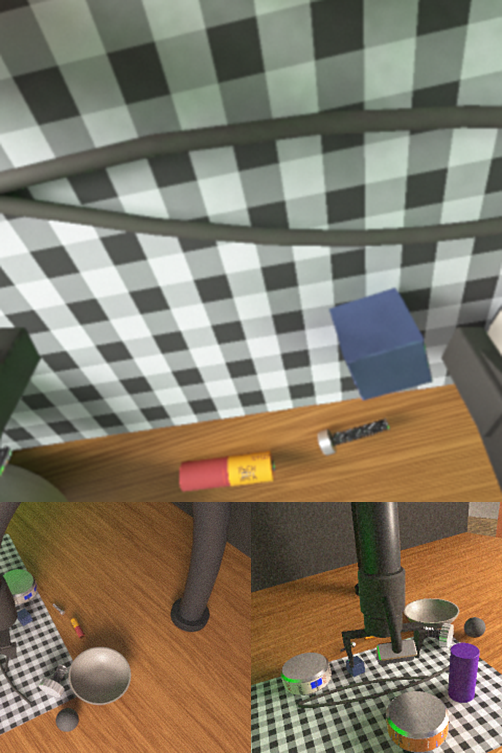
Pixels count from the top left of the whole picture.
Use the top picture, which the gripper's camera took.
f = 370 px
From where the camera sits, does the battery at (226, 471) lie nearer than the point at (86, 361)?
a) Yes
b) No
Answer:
b) No
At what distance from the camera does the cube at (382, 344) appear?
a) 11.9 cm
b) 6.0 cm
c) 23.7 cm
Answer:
a) 11.9 cm
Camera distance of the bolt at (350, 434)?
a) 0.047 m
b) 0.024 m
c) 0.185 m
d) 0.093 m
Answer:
c) 0.185 m
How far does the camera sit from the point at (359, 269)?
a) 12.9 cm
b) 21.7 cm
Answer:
a) 12.9 cm
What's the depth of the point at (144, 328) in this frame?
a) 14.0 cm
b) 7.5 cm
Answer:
a) 14.0 cm
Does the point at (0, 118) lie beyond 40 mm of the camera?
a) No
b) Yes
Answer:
b) Yes
